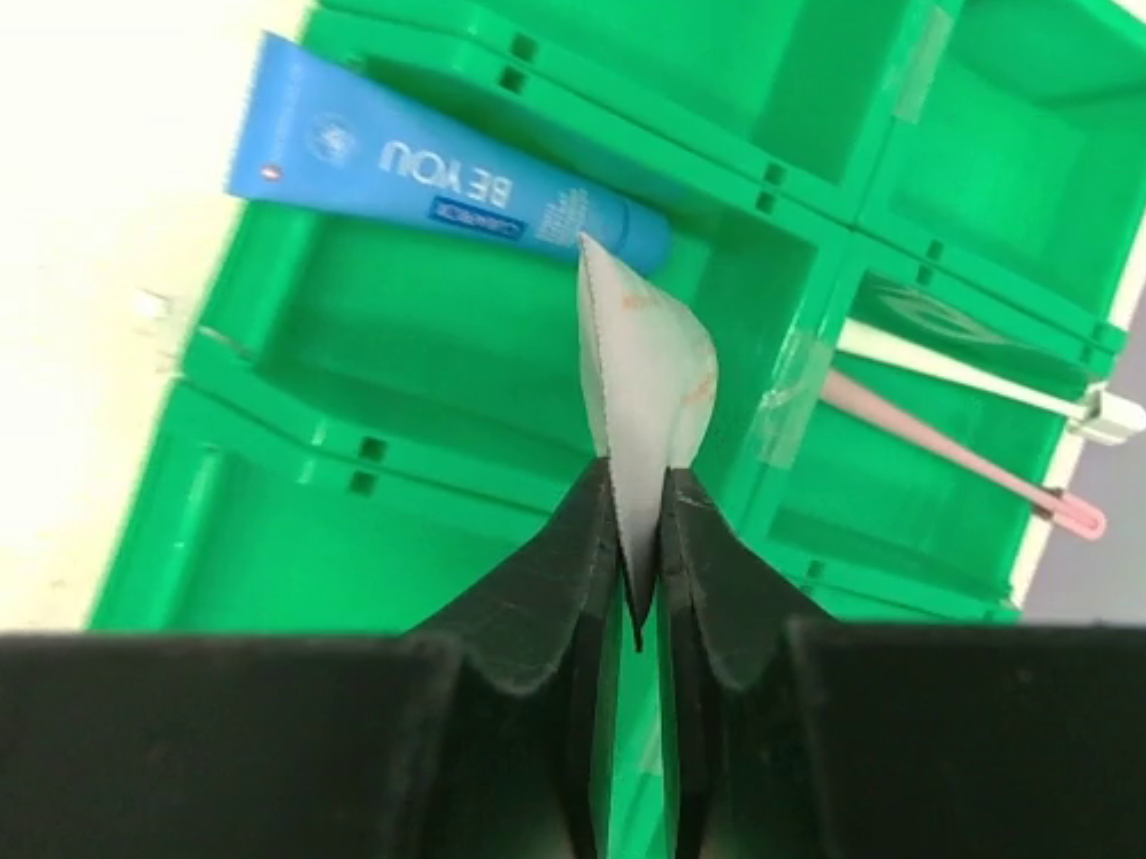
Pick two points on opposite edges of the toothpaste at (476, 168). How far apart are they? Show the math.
Real size ≈ 13.5 cm
Endpoints: (244, 113), (648, 209)
Apparent size = sqrt((648 - 244)^2 + (209 - 113)^2) = 415 px
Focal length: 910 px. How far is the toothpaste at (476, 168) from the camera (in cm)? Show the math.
Depth = focal length * real size / apparent size = 910 * 13.5 / 415 = 29.6 cm
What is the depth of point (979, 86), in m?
0.407
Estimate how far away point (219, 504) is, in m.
0.310
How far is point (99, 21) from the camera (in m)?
0.278
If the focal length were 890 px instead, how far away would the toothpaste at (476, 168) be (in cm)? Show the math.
Depth = focal length * real size / apparent size = 890 * 13.5 / 415 = 29.0 cm
